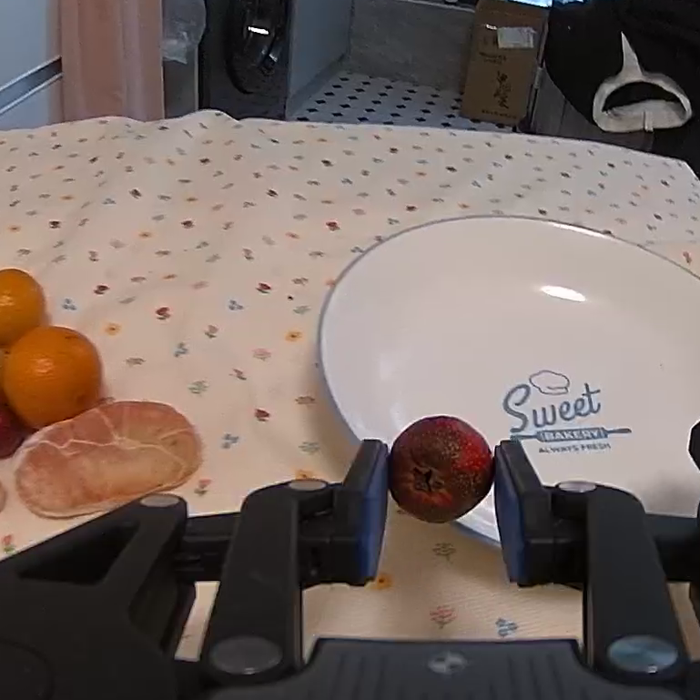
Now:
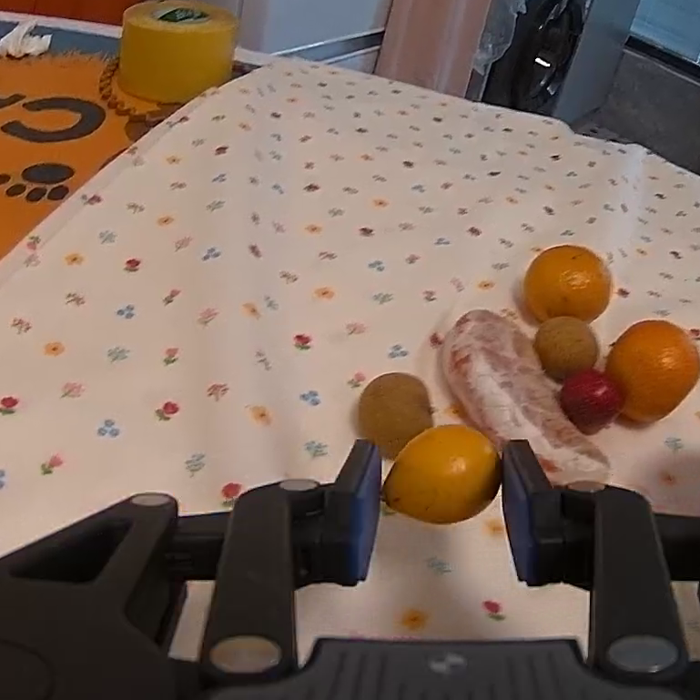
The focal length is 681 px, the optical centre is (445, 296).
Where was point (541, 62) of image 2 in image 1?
[256, 30]
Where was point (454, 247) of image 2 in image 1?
out of view
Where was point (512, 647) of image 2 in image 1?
on the gripper
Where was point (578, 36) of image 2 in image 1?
out of view
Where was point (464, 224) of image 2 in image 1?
out of view
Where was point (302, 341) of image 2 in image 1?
out of view
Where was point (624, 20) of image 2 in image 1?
out of view
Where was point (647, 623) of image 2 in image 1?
on the gripper
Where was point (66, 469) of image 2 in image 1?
out of view
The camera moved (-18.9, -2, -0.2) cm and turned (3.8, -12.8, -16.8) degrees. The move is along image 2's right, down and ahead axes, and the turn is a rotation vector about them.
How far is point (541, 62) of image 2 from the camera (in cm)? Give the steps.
In image 1: (256, 30)
Lens distortion: too large to triangulate
Depth ≈ 183.2 cm
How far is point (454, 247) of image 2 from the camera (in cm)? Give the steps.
In image 1: out of view, so can't triangulate
Depth ≈ 33.3 cm
